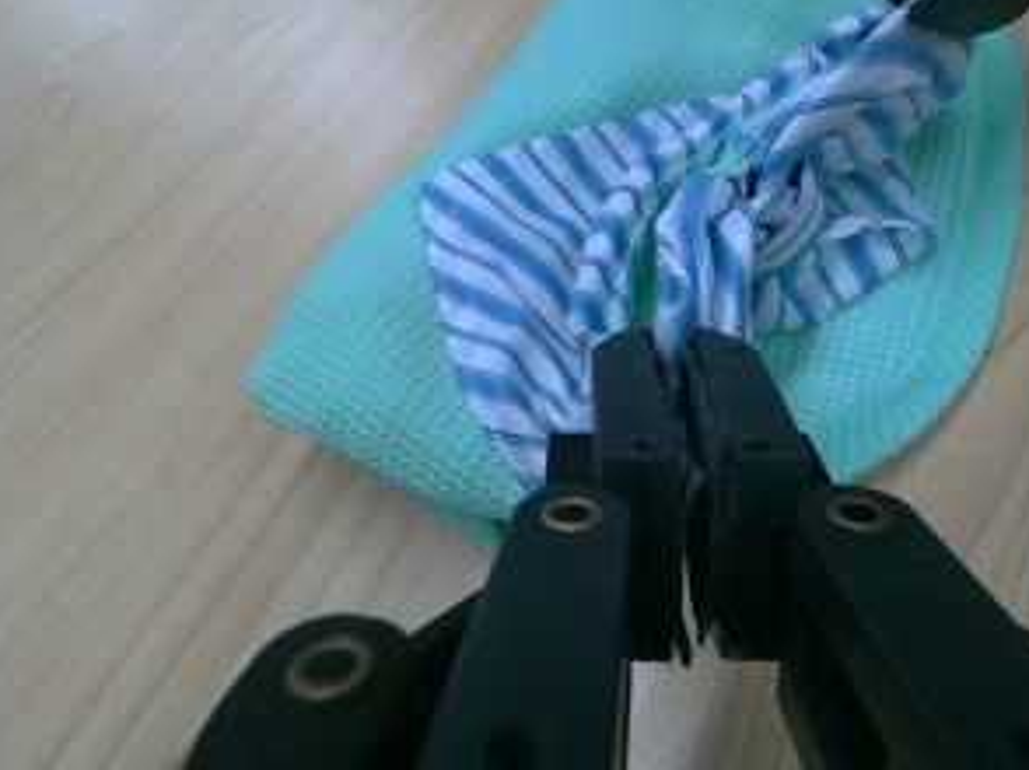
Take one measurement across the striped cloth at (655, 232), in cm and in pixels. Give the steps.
True span: about 10.8 cm
Edge pixels: (450, 351), (971, 50)
Span in the image = sqrt((971 - 450)^2 + (351 - 50)^2) = 602 px
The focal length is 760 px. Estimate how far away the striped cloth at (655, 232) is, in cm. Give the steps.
Distance = focal length * true span / span in the image = 760 * 10.8 / 602 = 13.6 cm
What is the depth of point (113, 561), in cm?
16.2
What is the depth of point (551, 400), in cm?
13.9
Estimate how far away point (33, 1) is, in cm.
26.6
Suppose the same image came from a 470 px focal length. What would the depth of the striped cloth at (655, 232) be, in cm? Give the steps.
Distance = focal length * true span / span in the image = 470 * 10.8 / 602 = 8.4 cm
